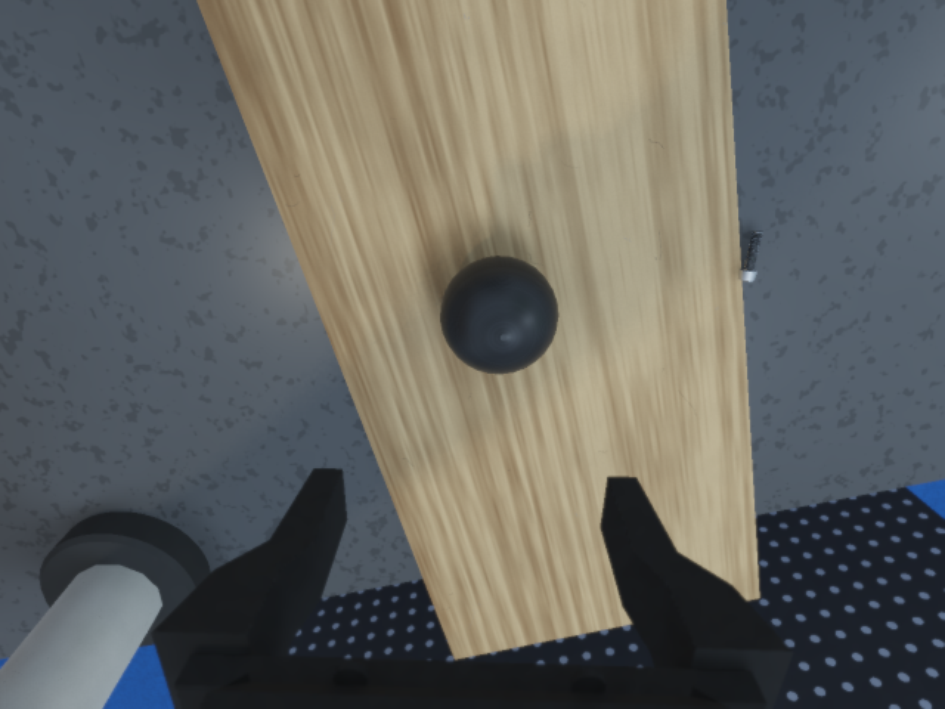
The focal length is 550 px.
- jaws-to-ball translation (inches; count right and down and forward as positive): [+0.3, -0.3, +4.2]
- gripper tip distance to the bolt (inches): 8.1
- tool tip to pixel [84, 151] (inches): 9.5
- planar fingertip move to pixel [321, 46] (inches; count right and down as positive): [-2.6, -4.3]
- axial distance tip to pixel [321, 46] (inches): 6.1
- hand lateral shift for pixel [861, 209] (inches; positive means right): +7.2
